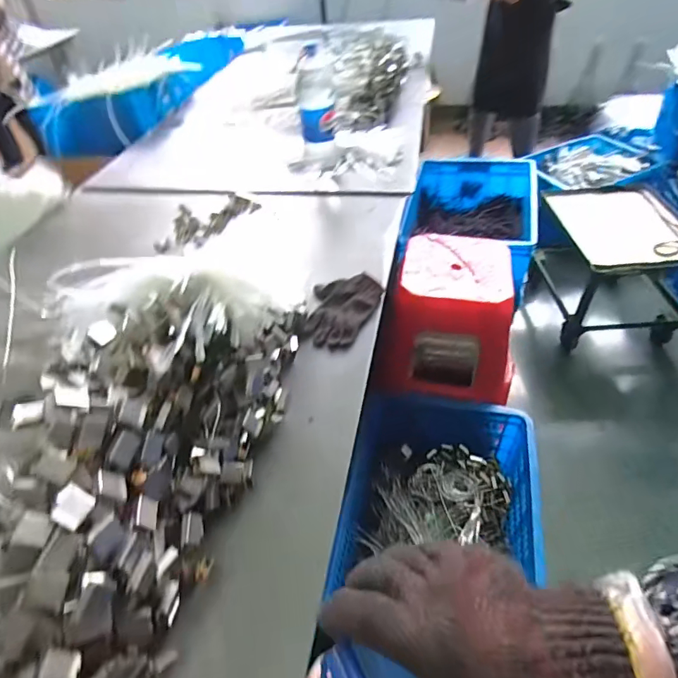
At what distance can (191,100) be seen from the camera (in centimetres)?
183.6

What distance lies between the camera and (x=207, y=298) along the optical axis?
2.155ft

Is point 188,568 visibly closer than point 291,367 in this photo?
Yes

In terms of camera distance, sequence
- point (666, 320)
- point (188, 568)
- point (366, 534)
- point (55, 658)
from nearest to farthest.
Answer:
point (55, 658) < point (188, 568) < point (366, 534) < point (666, 320)

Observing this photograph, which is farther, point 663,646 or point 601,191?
point 601,191

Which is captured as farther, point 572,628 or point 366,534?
point 366,534

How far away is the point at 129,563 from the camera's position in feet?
1.483

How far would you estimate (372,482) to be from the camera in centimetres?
128.9

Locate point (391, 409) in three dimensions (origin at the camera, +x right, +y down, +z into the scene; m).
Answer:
(0.146, 0.195, 1.255)

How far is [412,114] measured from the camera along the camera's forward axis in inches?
58.93

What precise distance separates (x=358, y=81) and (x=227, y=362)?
1290 millimetres

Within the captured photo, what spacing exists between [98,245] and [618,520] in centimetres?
167.1

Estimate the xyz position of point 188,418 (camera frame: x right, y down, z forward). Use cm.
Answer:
(-21.4, 11.3, 64.5)

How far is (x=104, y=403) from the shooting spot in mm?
549

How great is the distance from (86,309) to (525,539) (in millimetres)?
988

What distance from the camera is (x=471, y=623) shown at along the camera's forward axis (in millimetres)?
249

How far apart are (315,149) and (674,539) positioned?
147.7 cm

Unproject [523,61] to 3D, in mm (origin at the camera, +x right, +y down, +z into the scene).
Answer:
(875, -1312, 2146)

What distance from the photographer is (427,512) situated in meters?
1.261

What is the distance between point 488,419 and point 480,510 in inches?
9.05

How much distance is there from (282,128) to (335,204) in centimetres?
56.3

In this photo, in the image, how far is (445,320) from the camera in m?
1.094

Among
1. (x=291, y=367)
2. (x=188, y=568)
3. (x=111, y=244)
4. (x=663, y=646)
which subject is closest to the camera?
(x=663, y=646)
